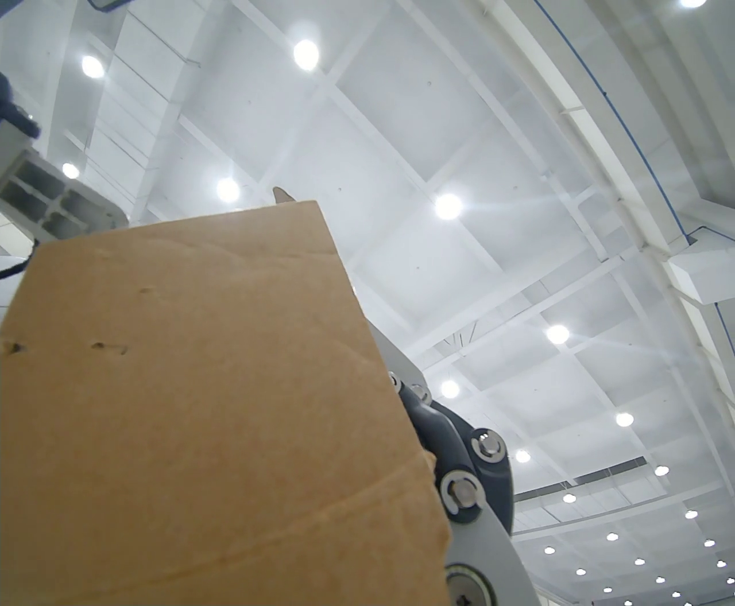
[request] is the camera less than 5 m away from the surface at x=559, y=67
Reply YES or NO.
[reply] YES
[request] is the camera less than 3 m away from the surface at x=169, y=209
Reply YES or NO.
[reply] NO
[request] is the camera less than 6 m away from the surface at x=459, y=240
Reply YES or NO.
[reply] YES
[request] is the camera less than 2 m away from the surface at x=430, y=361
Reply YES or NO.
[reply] NO
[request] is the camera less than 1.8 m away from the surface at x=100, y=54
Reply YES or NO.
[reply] NO
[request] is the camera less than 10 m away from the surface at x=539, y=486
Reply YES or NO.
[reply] YES
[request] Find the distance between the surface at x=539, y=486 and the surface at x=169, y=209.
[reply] roughly 10.10 m
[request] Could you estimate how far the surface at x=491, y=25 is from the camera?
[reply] roughly 3.29 m
